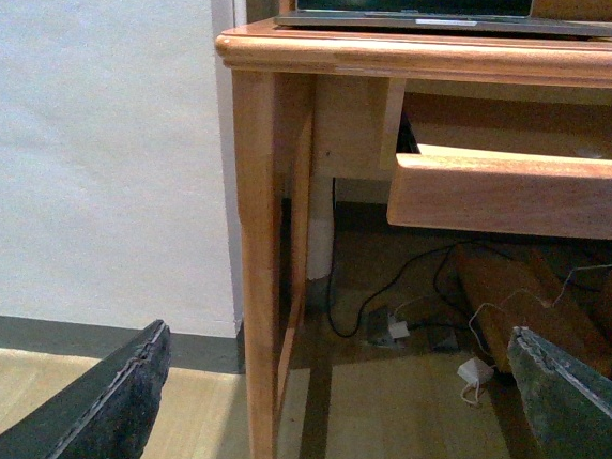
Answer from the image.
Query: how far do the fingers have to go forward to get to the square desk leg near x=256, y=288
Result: 308 mm
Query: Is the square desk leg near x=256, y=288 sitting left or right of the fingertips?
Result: left
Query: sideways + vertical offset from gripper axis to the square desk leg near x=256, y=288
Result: 58 mm to the left, 201 mm down
